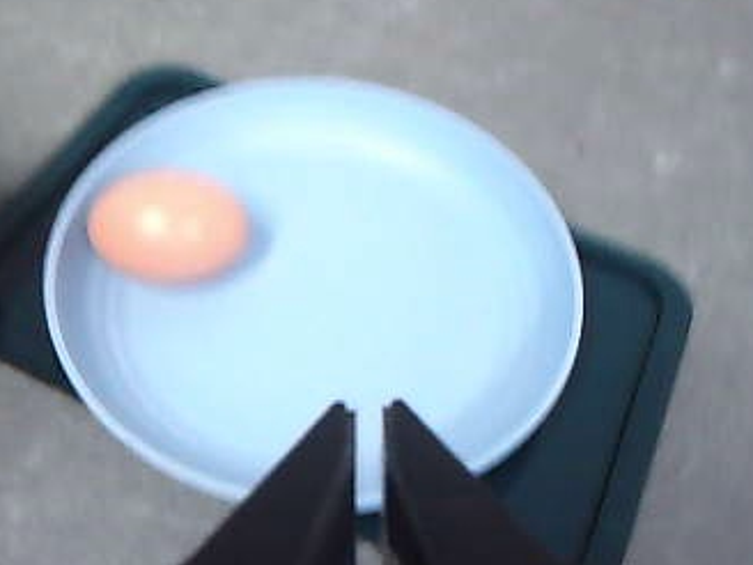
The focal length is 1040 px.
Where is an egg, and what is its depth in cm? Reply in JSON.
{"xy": [164, 226], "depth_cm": 38.5}
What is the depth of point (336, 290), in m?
0.41
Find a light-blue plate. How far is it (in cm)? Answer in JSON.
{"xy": [407, 272], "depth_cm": 42.2}
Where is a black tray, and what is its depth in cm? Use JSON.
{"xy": [570, 483], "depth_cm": 37.6}
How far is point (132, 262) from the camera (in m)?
0.39
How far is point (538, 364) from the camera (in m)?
0.38
